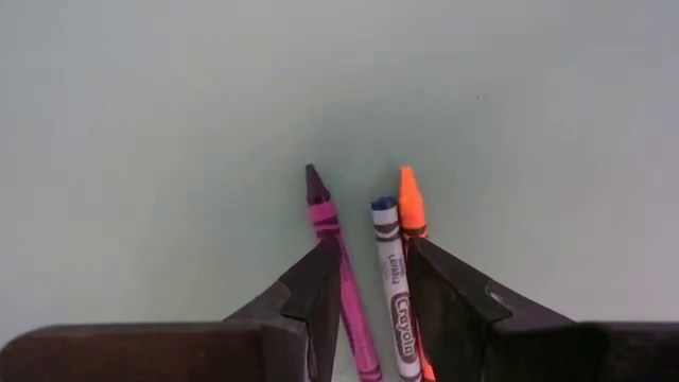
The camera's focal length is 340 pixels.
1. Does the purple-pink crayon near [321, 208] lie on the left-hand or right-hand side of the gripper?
left
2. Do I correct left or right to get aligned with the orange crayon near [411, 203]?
right
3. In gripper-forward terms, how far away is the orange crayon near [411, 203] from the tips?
2.9 centimetres
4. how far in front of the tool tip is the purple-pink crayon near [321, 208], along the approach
2.8 centimetres
